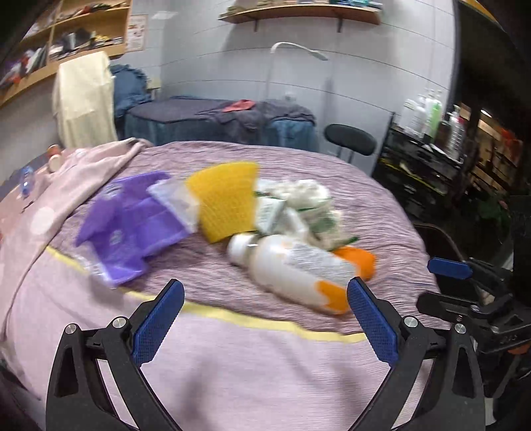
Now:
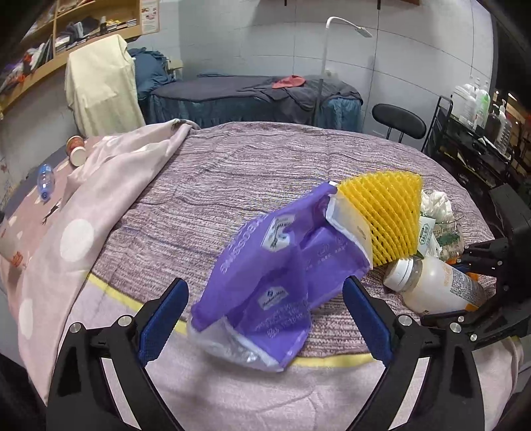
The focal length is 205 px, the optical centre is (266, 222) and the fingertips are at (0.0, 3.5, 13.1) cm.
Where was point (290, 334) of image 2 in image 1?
[127, 268]
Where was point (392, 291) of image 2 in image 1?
[236, 264]
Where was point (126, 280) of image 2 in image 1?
[67, 246]
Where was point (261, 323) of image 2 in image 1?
[111, 255]
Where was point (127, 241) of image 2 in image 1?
[74, 224]
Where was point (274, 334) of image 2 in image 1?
[119, 266]
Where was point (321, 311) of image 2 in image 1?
[163, 266]
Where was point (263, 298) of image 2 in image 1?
[111, 237]
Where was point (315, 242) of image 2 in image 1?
[140, 205]
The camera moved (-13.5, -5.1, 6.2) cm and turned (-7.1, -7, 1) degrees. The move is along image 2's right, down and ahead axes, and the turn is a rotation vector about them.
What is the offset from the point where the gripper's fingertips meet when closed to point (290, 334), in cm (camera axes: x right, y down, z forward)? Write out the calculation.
In image 1: (127, 268)
Lens distortion: too large to triangulate
Depth ≈ 12.8 cm
Right of the camera ≈ 1.7 cm
Down from the camera ≈ 7.9 cm
Offset = (right, down, depth) - fingertips = (1.7, 7.9, 12.8) - (0.0, 3.5, 13.1) = (1.7, 4.4, -0.3) cm
Between the fingers? no
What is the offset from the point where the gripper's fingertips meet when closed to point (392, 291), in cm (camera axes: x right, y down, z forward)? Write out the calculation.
In image 1: (236, 264)
Lens distortion: too large to triangulate
Depth ≈ 17.4 cm
Right of the camera ≈ 13.0 cm
Down from the camera ≈ 7.1 cm
Offset = (right, down, depth) - fingertips = (13.0, 7.1, 17.4) - (0.0, 3.5, 13.1) = (13.0, 3.6, 4.3) cm
Between the fingers? no
